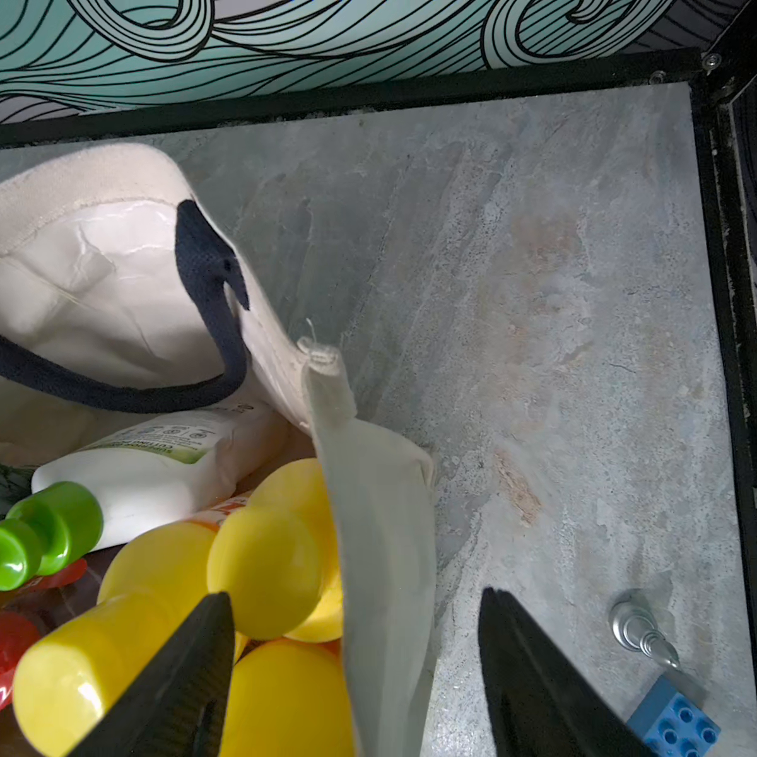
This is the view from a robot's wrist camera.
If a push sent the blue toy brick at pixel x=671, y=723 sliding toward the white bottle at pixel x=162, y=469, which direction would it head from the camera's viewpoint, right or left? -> left
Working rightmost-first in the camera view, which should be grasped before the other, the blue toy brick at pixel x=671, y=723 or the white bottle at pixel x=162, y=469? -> the blue toy brick
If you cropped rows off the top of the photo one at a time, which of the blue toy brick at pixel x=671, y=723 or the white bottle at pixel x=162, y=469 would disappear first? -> the white bottle
